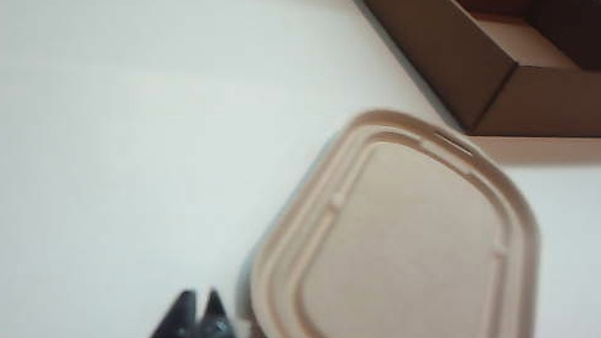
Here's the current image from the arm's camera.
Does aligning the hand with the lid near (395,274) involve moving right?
Yep

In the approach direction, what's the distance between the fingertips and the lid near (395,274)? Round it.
That'd be 13 cm.

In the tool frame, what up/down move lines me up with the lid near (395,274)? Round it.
Shift 13 cm down.

